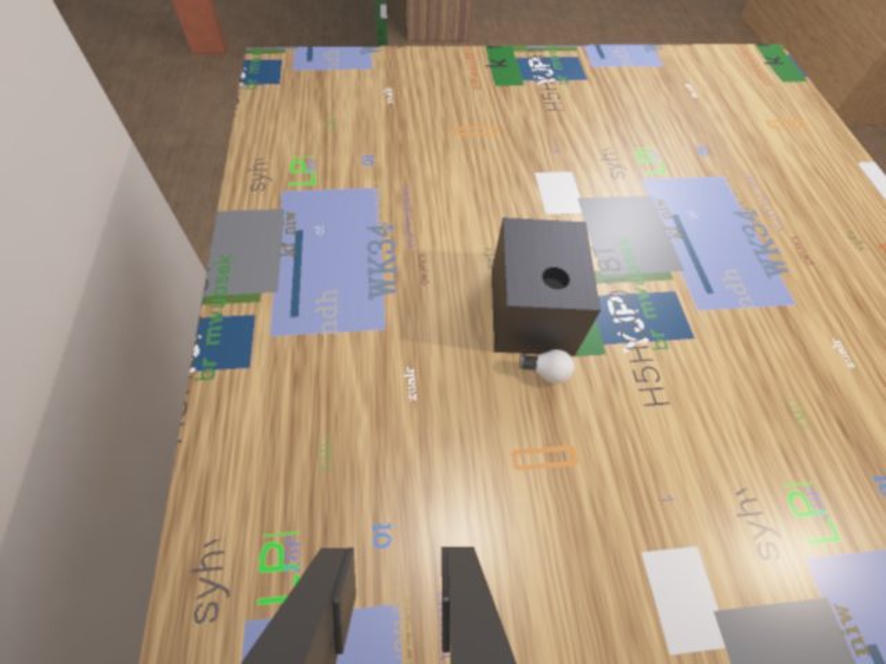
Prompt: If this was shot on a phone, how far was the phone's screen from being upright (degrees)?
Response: 59 degrees

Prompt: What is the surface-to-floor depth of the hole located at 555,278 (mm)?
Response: 16mm

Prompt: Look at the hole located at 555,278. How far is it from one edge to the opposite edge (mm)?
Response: 22mm

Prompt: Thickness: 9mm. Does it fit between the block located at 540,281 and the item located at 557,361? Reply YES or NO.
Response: NO

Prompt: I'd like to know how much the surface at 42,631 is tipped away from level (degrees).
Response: 90 degrees

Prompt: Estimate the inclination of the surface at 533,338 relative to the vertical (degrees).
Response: 0 degrees

